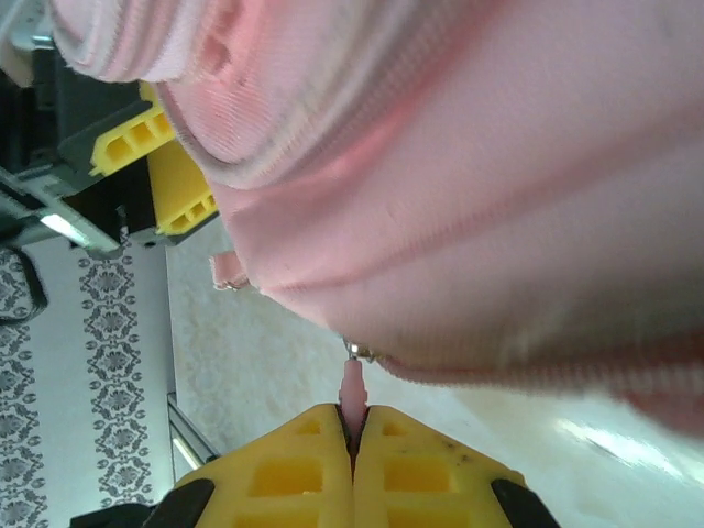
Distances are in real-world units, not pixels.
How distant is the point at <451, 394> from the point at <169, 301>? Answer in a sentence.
I'd say 520 mm.
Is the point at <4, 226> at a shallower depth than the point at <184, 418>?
yep
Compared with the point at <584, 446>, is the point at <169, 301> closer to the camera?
nope
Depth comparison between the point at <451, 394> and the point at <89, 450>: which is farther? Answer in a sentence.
The point at <89, 450> is the more distant one.
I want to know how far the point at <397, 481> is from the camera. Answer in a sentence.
It's about 71 mm away.
